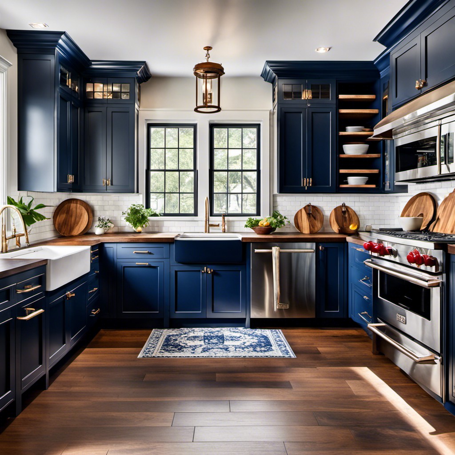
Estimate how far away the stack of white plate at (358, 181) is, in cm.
459.0
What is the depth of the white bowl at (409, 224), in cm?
350.6
